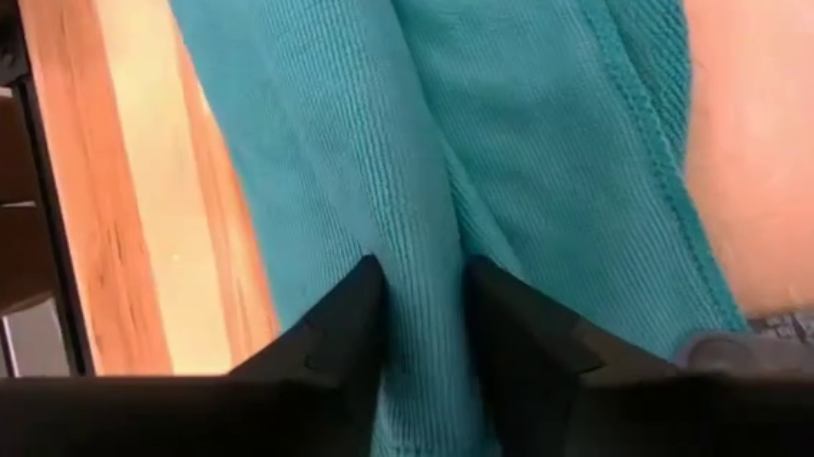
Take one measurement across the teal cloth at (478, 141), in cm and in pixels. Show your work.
Physical size ≈ 11.5 cm
Opposite edges: (254, 220), (688, 68)
Apparent size = √((688 - 254)² + (220 - 68)²) = 460 px
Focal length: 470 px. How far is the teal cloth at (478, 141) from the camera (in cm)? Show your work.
Depth = focal length × physical size / apparent size = 470 × 11.5 / 460 = 11.8 cm
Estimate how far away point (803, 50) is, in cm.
9.2
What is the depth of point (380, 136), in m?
0.10
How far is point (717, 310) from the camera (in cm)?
9.3
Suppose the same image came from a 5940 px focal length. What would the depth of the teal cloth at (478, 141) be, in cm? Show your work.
Depth = focal length × physical size / apparent size = 5940 × 11.5 / 460 = 148.5 cm
